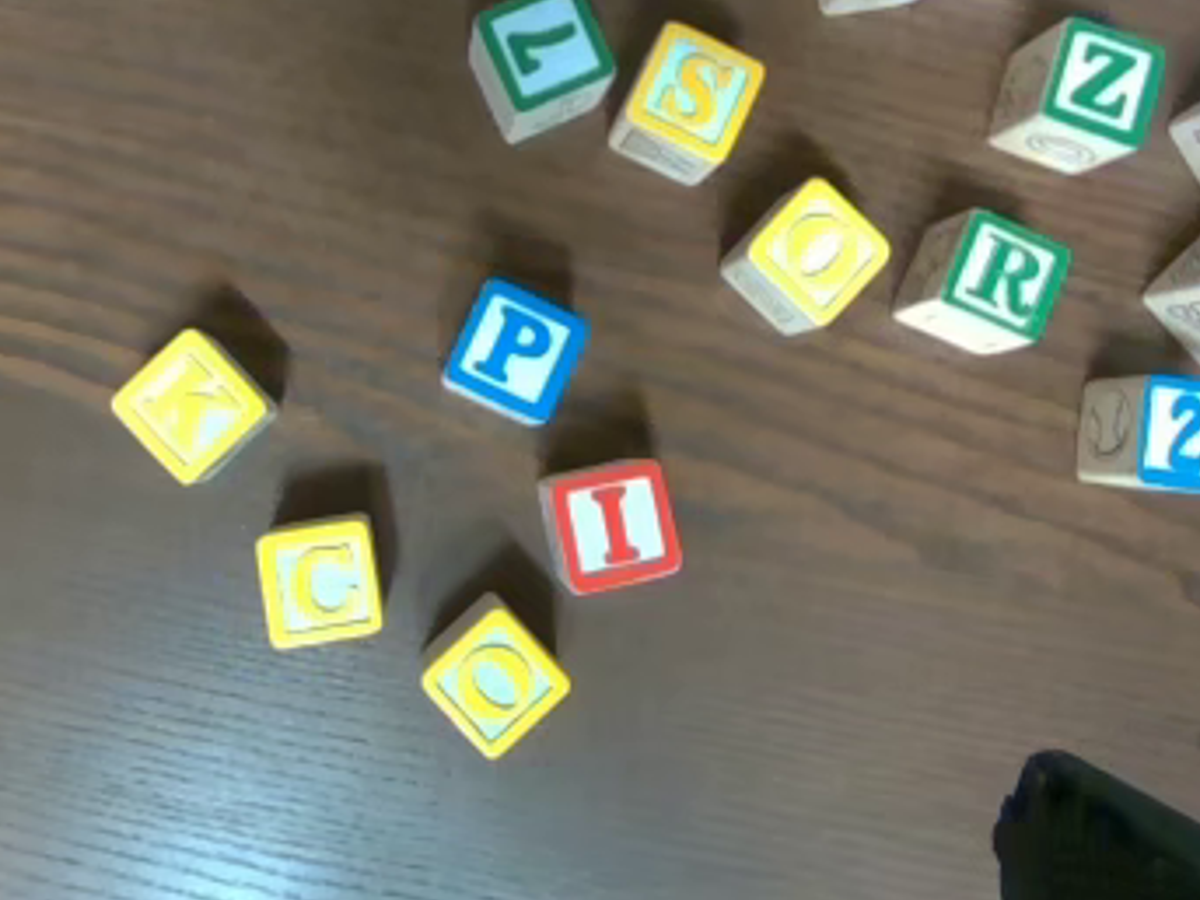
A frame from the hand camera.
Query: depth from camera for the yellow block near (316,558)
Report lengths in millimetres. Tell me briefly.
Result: The yellow block near (316,558) has a depth from the camera of 296 millimetres.
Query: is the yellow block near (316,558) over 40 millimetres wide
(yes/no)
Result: No.
